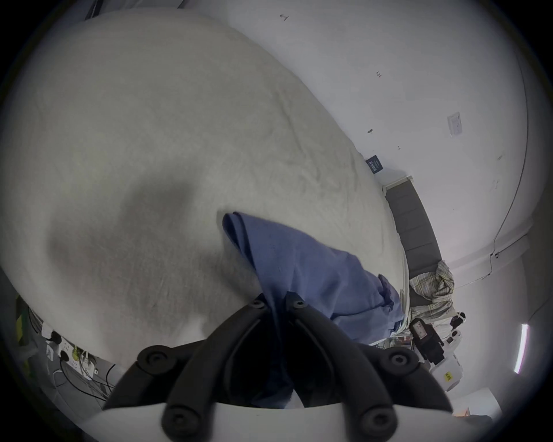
<question>Looking at this photo, is pixel [303, 179] or pixel [229, 256] farther from where the picture was taken?</question>
<answer>pixel [303, 179]</answer>
<question>How far is pixel [247, 118] beyond pixel [226, 200] as seen from the camera?</question>
<answer>5.9 centimeters</answer>
<question>Which is nearer to us in this shot, pixel [212, 241] or pixel [291, 81]?</question>
<answer>pixel [212, 241]</answer>
